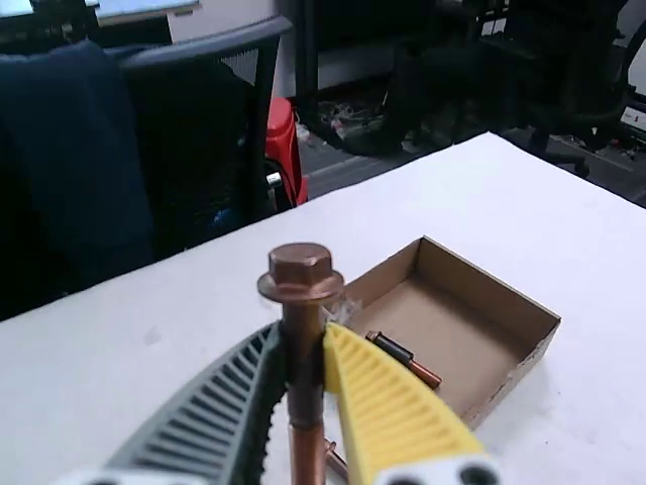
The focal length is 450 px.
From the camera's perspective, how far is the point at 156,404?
38.1 centimetres

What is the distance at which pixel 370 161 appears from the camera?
219.3cm

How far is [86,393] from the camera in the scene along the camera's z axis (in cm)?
39.0

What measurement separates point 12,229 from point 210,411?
22.89 inches

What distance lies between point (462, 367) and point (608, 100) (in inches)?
63.82

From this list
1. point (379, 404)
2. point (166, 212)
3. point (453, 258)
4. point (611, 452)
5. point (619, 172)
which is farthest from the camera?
point (619, 172)

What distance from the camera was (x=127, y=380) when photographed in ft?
1.31

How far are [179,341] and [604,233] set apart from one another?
505mm

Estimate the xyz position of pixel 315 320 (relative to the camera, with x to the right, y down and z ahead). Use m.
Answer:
(-0.002, 0.020, 0.121)

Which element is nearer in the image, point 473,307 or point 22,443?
point 22,443

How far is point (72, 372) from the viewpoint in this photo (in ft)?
1.33

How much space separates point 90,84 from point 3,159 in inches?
4.82

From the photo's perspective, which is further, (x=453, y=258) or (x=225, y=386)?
(x=453, y=258)

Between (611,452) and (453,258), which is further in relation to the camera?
(453,258)

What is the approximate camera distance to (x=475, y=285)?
0.44 meters

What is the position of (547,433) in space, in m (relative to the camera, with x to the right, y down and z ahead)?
(0.176, 0.149, 0.359)

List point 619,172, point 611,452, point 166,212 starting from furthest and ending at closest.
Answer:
point 619,172 > point 166,212 > point 611,452

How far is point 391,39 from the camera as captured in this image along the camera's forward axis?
100.61 inches

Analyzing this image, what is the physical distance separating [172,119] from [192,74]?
6.6 cm

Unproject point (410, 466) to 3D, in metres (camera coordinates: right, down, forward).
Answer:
(0.015, 0.038, 0.079)

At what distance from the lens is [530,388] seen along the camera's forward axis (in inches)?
15.38

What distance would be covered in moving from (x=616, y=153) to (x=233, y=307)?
2.36 meters

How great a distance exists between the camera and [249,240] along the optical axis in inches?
21.41
